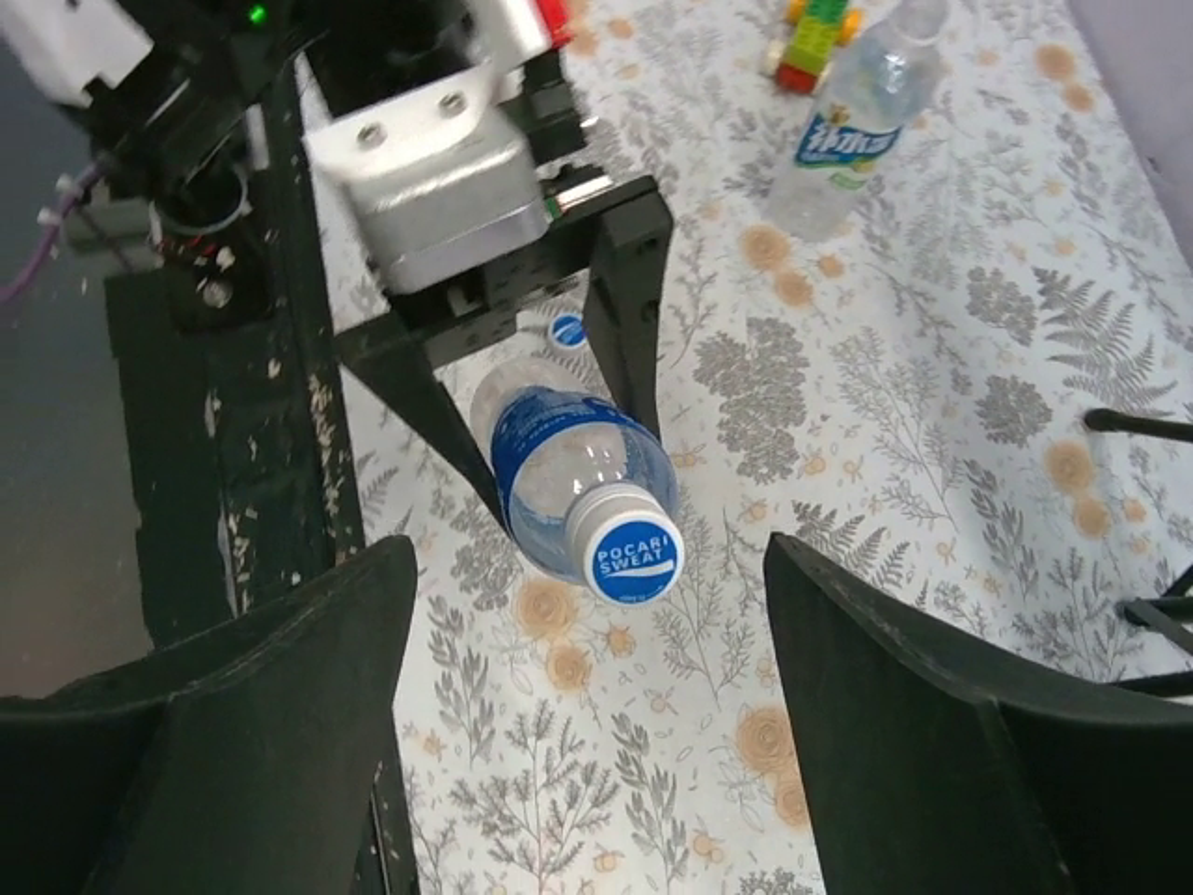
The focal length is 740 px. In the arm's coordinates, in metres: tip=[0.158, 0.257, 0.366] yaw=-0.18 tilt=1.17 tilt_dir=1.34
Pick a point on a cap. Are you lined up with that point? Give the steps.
Cap: pixel (634, 554)
Spot straight below the gripper: (568, 587)
Gap right in the image ≈ 0.017 m
Gap up in the image ≈ 0.008 m
Image right, in the arm's axes = (cos(yaw), sin(yaw)) = (cos(-0.18), sin(-0.18)) = (0.984, -0.179)
Image up, in the arm's axes = (-sin(yaw), cos(yaw)) = (0.179, 0.984)
Move = gap right * image right + gap up * image up = 0.017 * (0.984, -0.179) + 0.008 * (0.179, 0.984) = (0.018, 0.005) m
Goal = tip + move = (0.158, 0.257) + (0.018, 0.005) = (0.176, 0.262) m
Distance to move = sqrt(0.018^2 + 0.005^2) = 0.019 m
Lined up (within 0.02 m)? 0.019 < 0.02, so yes
